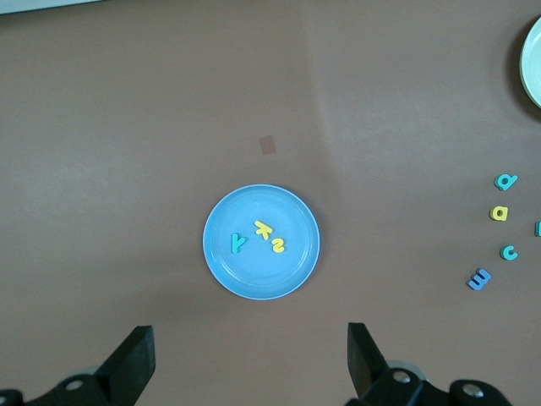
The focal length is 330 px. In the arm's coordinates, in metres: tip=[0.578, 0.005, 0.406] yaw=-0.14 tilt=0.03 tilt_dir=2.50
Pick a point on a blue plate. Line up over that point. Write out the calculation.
Blue plate: pixel (262, 232)
Where the gripper would land: (274, 225)
Offset right in the image: about -0.022 m
Offset up in the image: about -0.010 m
Image right, in the arm's axes = (cos(yaw), sin(yaw)) = (cos(-0.14), sin(-0.14)) = (0.990, -0.140)
Image up, in the arm's axes = (-sin(yaw), cos(yaw)) = (0.140, 0.990)
Move = offset right * image right + offset up * image up = -0.022 * (0.990, -0.140) + (-0.010) * (0.140, 0.990) = (-0.023, -0.007) m
Goal = tip + move = (0.578, 0.005) + (-0.023, -0.007) = (0.555, -0.002) m
Length of the move = sqrt((-0.023)^2 + (-0.007)^2) = 0.024 m
Lined up to begin with (within 0.02 m)? 0.024 >= 0.02, so no
